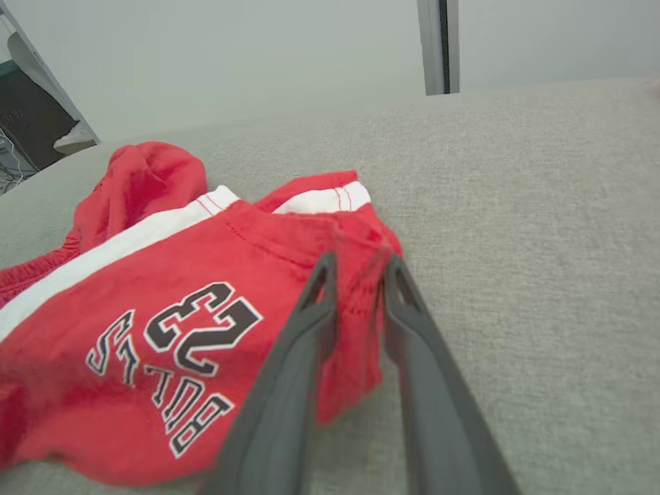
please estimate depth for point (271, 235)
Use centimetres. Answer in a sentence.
As far as I can tell, point (271, 235) is 15.2 centimetres from the camera.
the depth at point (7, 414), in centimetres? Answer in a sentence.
The photo places point (7, 414) at a depth of 14.4 centimetres.
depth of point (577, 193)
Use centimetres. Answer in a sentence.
The camera sees point (577, 193) at a depth of 17.8 centimetres.
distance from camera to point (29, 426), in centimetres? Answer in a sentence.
From the viewpoint of this photo, point (29, 426) is 14.9 centimetres away.
